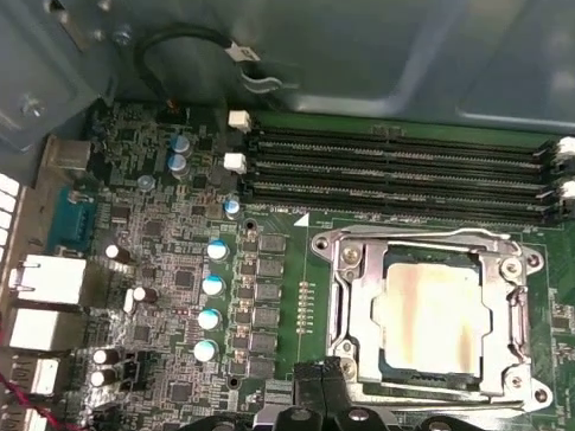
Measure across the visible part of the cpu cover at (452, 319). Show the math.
Real span ≈ 8.2 cm
Endpoints: (330, 316), (527, 321)
Span in the image = √((527 − 330)² + (321 − 316)²) = 197 px
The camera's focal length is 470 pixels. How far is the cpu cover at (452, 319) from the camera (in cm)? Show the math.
Depth = focal length × real span / span in the image = 470 × 8.2 / 197 = 19.6 cm
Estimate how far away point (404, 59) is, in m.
0.184
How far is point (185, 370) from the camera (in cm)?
19.3
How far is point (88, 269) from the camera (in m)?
0.179
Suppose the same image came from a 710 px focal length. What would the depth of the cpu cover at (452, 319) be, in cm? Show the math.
Depth = focal length × real span / span in the image = 710 × 8.2 / 197 = 29.6 cm
